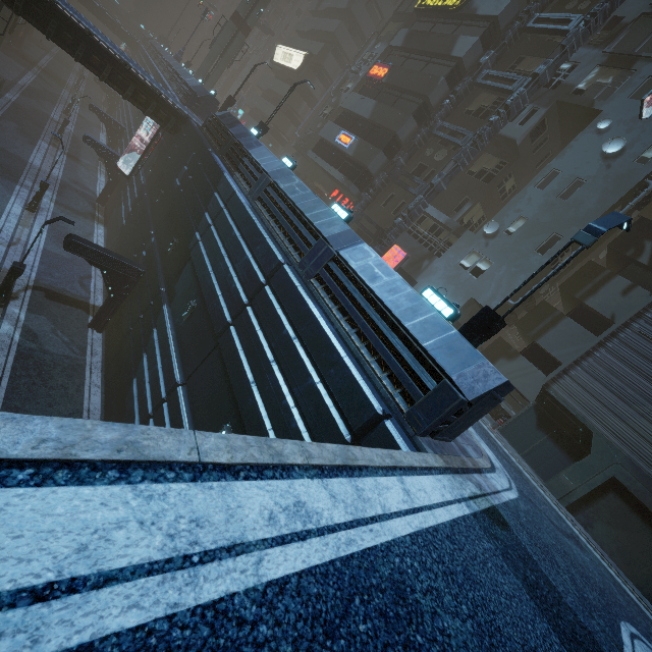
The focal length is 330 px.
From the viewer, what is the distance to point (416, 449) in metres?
6.41

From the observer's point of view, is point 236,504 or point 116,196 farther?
point 116,196

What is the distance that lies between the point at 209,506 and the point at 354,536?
1514mm

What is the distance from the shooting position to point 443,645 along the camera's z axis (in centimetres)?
283

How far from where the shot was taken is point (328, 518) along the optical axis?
297 cm

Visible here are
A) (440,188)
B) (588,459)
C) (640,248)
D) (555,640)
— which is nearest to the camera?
(555,640)

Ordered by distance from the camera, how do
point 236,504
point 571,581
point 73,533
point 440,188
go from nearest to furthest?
point 73,533, point 236,504, point 571,581, point 440,188

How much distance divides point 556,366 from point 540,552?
13.5 metres

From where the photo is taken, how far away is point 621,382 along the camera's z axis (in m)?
12.9

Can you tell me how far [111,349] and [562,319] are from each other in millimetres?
24413

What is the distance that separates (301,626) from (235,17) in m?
49.4

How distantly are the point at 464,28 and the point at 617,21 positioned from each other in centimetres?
903

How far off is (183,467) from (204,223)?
1481 cm

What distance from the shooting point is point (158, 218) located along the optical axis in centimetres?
2022

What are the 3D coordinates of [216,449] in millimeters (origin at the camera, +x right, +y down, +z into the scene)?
(-871, 985, 2594)

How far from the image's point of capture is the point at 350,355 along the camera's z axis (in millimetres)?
8023

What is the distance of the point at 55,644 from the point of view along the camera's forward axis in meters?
1.31

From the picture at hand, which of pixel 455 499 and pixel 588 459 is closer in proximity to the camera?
pixel 455 499

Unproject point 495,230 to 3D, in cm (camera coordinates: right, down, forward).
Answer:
(1019, -573, 1959)

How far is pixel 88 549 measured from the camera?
5.24ft

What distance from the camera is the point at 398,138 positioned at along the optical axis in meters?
24.0

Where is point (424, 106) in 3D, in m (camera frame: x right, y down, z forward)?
(7.12, -15.90, 23.61)

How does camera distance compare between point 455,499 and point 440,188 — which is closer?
point 455,499
